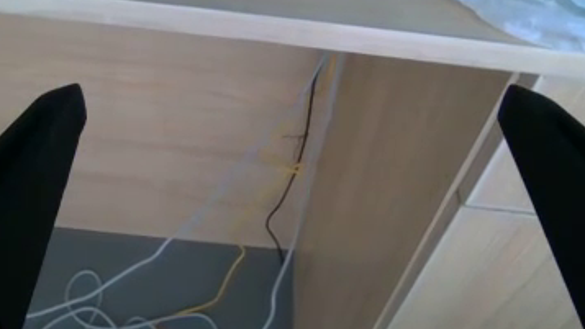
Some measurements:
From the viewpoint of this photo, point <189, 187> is 125.0cm away.
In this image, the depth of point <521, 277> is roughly 57.5cm.
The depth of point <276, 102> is 106.8cm.
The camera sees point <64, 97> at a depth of 11.7cm.
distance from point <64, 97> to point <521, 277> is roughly 55.7cm
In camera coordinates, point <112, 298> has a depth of 126.7cm.
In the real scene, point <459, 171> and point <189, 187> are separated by 85.7cm, point to point.
